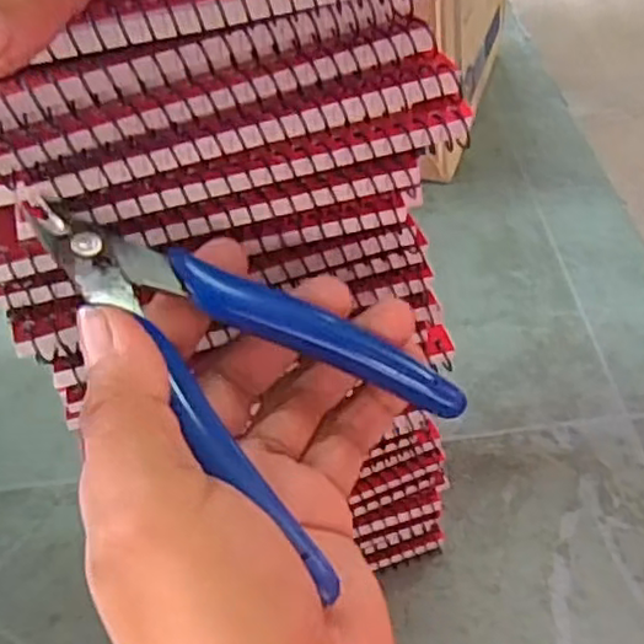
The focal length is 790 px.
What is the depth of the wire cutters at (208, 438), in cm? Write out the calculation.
Opposite edges: (22, 204), (328, 606)
True size ~ 13.2 cm
Size in the image = sqrt((328 - 22)**2 + (606 - 204)**2) = 505 px
Depth = focal length * true size / size in the image = 790 * 13.2 / 505 = 20.6 cm
